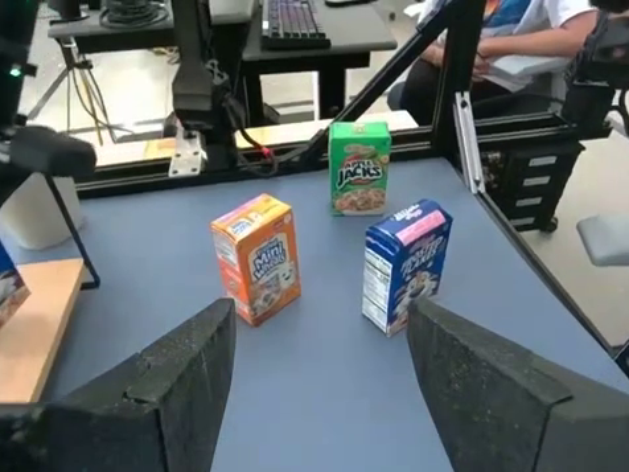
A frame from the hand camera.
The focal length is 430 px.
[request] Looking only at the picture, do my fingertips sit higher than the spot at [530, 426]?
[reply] yes
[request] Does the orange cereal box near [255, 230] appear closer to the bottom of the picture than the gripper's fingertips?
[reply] no
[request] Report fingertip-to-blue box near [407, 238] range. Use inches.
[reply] 10.9
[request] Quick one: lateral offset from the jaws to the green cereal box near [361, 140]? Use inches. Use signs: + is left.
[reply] -3.2
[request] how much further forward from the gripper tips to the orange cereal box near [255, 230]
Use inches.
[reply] 10.9
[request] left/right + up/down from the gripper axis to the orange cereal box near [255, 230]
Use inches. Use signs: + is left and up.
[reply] 1.5, -2.7
